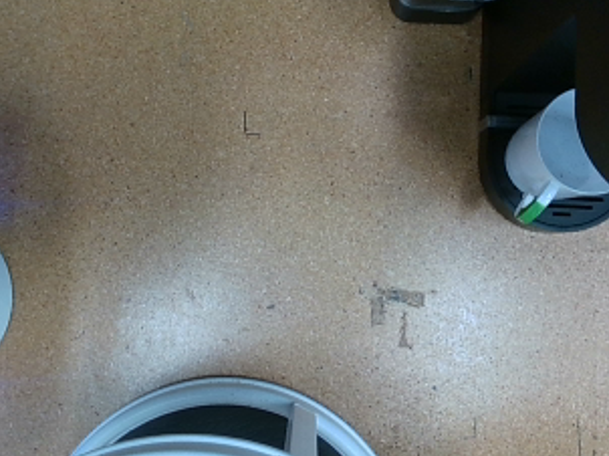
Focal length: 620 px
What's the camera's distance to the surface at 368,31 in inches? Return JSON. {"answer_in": 20.6}
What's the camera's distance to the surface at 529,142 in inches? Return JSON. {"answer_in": 17.6}
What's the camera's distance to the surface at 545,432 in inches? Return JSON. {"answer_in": 20.0}
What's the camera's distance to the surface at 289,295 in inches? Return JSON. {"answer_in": 20.3}
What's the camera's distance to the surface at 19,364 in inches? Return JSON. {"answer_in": 20.3}
